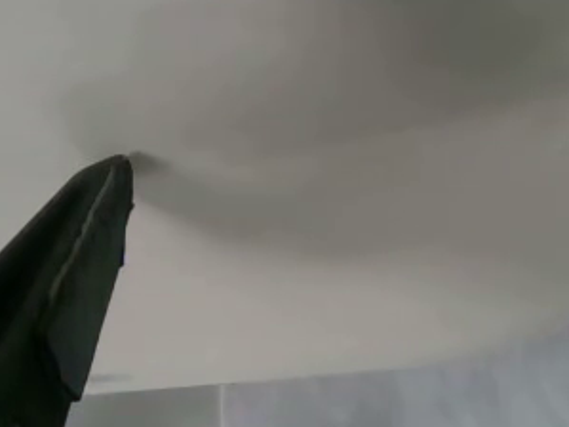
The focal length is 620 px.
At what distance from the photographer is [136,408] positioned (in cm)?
86.0

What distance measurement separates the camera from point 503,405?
28.14 inches

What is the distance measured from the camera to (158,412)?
0.88 m

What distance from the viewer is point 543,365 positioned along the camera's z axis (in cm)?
68.9

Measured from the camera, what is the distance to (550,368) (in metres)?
0.68

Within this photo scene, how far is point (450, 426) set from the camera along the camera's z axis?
0.76 m
